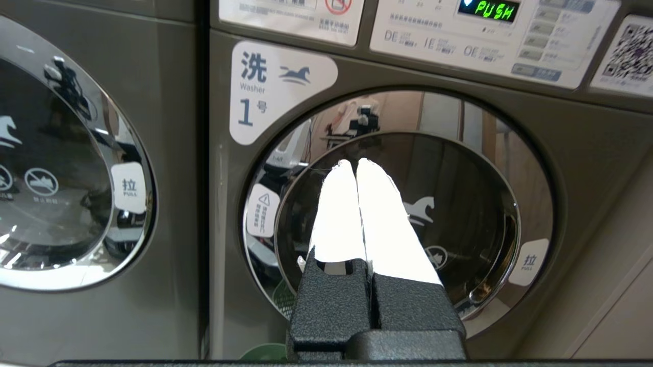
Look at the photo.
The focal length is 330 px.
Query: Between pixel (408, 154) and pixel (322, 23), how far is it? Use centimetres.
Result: Roughly 22.3 centimetres in a straight line.
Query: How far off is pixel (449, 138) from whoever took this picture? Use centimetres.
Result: Around 49.1 centimetres.
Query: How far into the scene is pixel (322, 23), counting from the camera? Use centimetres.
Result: It's roughly 42.8 centimetres from the lens.
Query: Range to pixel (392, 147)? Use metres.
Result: It's about 0.505 metres away.
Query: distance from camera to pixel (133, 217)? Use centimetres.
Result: Close to 61.6 centimetres.
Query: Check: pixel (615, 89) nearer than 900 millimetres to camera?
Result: yes
